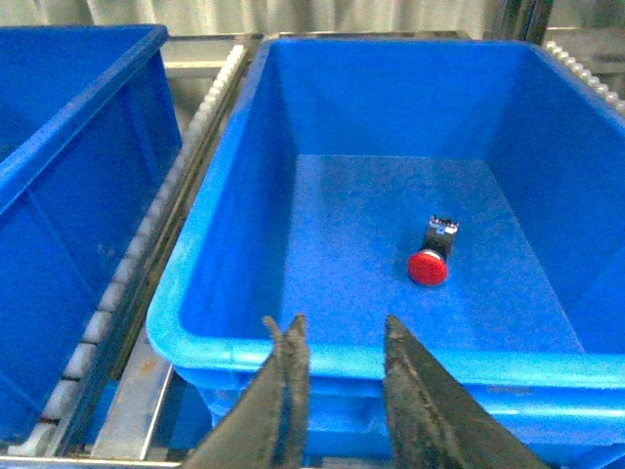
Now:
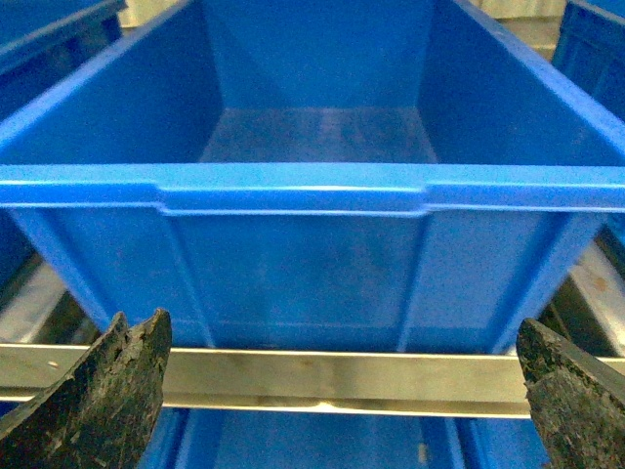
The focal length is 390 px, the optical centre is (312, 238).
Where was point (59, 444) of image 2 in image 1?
on the gripper
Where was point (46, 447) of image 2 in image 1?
on the gripper
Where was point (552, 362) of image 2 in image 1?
on the gripper
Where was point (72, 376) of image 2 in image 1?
on the gripper
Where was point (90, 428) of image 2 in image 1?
on the gripper
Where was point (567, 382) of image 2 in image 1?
on the gripper
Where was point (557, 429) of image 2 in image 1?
on the gripper
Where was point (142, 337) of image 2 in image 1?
on the gripper
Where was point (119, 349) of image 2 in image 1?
on the gripper
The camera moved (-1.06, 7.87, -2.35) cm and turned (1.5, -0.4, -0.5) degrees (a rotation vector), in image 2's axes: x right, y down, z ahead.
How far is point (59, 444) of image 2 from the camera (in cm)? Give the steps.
Match in image 1: it moves with the camera, so can't triangulate
Depth by eye ≈ 6.3 cm
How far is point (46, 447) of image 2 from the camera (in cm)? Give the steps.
Match in image 1: it moves with the camera, so can't triangulate
Depth by eye ≈ 6.2 cm
